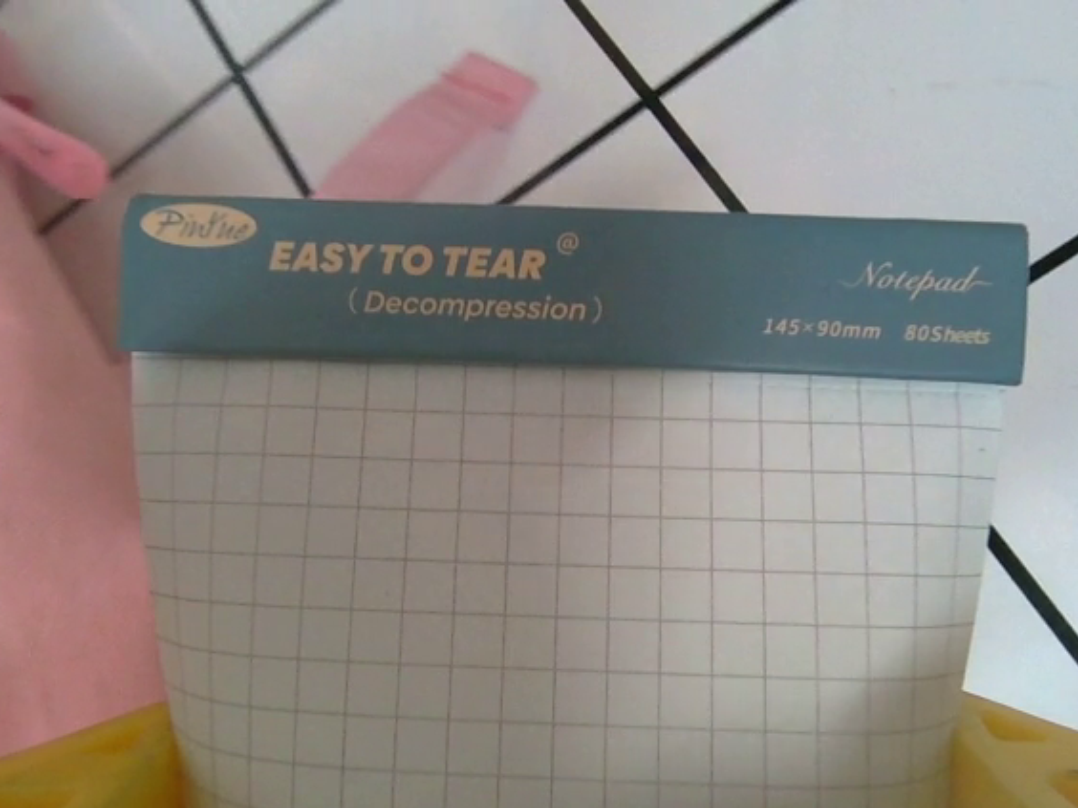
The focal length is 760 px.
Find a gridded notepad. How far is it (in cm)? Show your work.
Position in the image: (526, 640)
Opposite edges: (161, 636), (964, 657)
Span in pixels = sqrt((964 - 161)^2 + (657 - 636)^2) = 803 px
Actual span ≈ 8.1 cm
Depth = focal length * actual span / span in pixels = 760 * 8.1 / 803 = 7.7 cm
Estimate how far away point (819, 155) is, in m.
0.199
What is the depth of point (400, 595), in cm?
7.4
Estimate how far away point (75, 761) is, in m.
0.074
